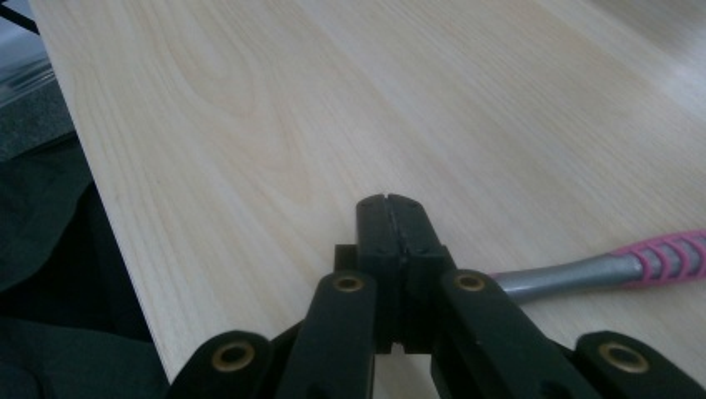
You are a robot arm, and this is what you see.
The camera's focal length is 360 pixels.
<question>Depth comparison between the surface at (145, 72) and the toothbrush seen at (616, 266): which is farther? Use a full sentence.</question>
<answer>Of the surface at (145, 72) and the toothbrush seen at (616, 266), the one sitting further away is the surface at (145, 72).</answer>
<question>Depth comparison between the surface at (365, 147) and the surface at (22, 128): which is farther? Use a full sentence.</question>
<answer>Of the surface at (365, 147) and the surface at (22, 128), the one sitting further away is the surface at (22, 128).</answer>
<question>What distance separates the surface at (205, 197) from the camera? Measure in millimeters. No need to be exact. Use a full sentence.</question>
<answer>The surface at (205, 197) has a depth from the camera of 130 mm.</answer>
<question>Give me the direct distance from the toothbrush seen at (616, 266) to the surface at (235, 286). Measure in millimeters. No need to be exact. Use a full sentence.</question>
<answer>The distance separating the toothbrush seen at (616, 266) and the surface at (235, 286) is roughly 114 mm.</answer>
